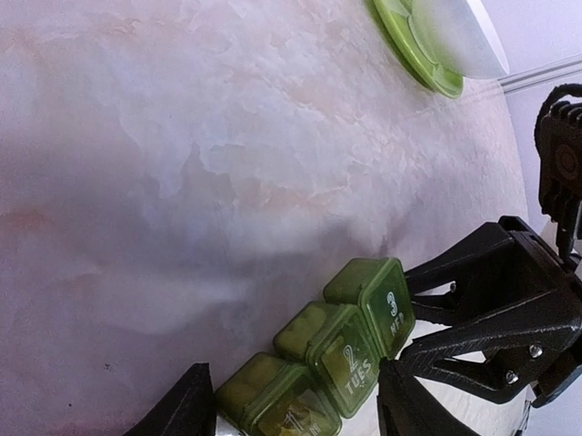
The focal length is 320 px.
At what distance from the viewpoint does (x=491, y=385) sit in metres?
0.12

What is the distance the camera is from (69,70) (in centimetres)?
7.9

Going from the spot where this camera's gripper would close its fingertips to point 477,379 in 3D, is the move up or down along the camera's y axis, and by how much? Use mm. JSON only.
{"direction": "down", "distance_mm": 24}

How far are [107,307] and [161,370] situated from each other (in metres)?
0.03

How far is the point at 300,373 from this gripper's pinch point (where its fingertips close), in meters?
0.002

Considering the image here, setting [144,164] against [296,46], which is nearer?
[144,164]

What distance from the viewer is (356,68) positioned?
178mm

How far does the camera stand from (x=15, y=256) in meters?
0.07

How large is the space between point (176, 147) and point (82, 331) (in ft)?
0.22

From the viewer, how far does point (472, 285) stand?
0.492 ft

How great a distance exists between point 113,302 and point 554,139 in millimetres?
166

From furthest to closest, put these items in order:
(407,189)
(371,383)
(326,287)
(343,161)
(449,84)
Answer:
(449,84)
(407,189)
(343,161)
(326,287)
(371,383)

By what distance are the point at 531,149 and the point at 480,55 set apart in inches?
21.38

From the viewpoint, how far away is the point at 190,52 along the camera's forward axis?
10.9 cm

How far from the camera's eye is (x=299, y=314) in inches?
4.71

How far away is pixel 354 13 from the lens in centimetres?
19.1

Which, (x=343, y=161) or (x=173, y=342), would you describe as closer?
(x=173, y=342)

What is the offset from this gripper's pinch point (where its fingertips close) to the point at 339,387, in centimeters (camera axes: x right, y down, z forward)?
(1.5, 0.8, 0.6)

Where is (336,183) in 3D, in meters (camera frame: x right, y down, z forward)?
(0.021, -0.017, 0.151)

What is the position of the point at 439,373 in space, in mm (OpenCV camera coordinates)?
(64, 68, 118)

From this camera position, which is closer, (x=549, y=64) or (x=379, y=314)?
(x=379, y=314)

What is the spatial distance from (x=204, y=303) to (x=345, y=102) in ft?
0.41

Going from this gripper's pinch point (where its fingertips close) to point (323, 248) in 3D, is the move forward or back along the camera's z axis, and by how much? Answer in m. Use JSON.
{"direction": "forward", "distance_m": 0.045}

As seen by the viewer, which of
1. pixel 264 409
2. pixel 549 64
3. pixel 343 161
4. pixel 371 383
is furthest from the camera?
pixel 549 64

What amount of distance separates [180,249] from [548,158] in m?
0.15

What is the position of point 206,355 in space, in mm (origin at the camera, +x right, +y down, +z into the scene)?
(-29, 46, 99)

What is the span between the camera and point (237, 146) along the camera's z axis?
118 millimetres
